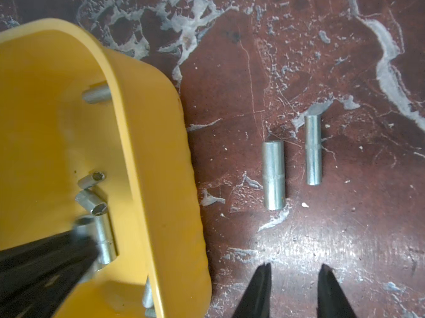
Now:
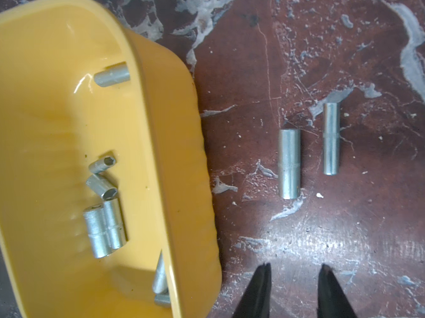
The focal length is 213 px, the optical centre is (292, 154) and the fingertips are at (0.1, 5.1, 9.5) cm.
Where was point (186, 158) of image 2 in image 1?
[173, 171]
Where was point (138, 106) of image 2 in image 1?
[120, 125]
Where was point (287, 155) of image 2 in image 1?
[271, 166]
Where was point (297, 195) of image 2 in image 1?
[283, 206]
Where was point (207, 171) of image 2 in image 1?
[194, 183]
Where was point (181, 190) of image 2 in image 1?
[166, 204]
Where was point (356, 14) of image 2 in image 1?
[332, 31]
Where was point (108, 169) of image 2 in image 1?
[97, 185]
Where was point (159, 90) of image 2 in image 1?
[141, 108]
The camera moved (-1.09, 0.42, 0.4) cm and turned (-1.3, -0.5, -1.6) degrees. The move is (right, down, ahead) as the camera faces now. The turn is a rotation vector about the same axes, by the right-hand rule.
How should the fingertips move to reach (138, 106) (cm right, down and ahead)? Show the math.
In image 1: (120, 125)
Lens distortion: small
Corrected for the turn = (120, 125) rotated by (1.3, 0.5, 1.6) degrees = (123, 116)
Parallax in x = 123 - 138 = -15 px
Pixels from centre = 123 - 292 = -169 px
Depth = (focal length * move right - pixels from centre * move ahead) / parallax = (213 * (-1.09) - (-169) * 0.4) / (-15) = (-232.17 - (-67.6)) / (-15) = -164.57 / (-15) = 11.0 cm
Right of the camera: about -8.0 cm
Down from the camera: about -2.3 cm
Offset = (right, down, depth) - fingertips = (-8.0, -2.3, 11.0) - (0.1, 5.1, 9.5) = (-8.1, -7.4, 1.5) cm
Is that point where the fingertips would close? no
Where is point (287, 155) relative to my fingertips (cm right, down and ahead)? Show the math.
In image 1: (271, 166)
Lens distortion: small
Corrected for the turn = (271, 166) rotated by (1.3, 0.5, 1.6) degrees = (273, 161)
Parallax in x = 273 - 287 = -14 px
Pixels from centre = 273 - 292 = -19 px
Depth = (focal length * move right - pixels from centre * move ahead) / parallax = (213 * (-1.09) - (-19) * 0.4) / (-14) = (-232.17 - (-7.6)) / (-14) = -224.57 / (-14) = 16.0 cm
Right of the camera = (x - centre x) * depth / focal length = (287 - 292) * 16.0 / 213 = -0.4 cm
Down from the camera = (y - centre y) * depth / focal length = (155 - 154) * 16.0 / 213 = 0.1 cm
Offset = (right, down, depth) - fingertips = (-0.4, 0.1, 16.0) - (0.1, 5.1, 9.5) = (-0.5, -5.0, 6.5) cm
Is that point where the fingertips would close? no
